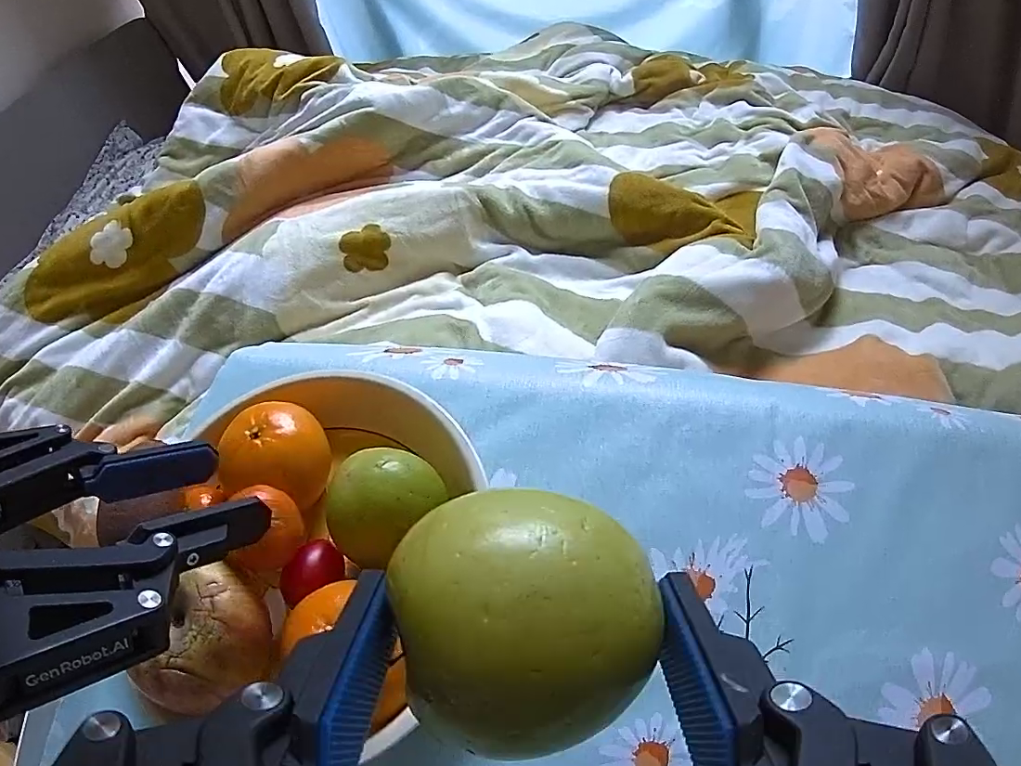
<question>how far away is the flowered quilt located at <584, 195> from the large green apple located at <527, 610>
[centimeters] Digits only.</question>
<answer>61.2</answer>
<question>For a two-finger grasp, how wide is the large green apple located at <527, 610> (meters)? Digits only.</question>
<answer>0.047</answer>
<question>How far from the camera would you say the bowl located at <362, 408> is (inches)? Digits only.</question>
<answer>10.9</answer>
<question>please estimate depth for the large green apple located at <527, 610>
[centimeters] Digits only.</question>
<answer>8.8</answer>
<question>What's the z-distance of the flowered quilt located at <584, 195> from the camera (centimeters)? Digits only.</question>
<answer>61.1</answer>
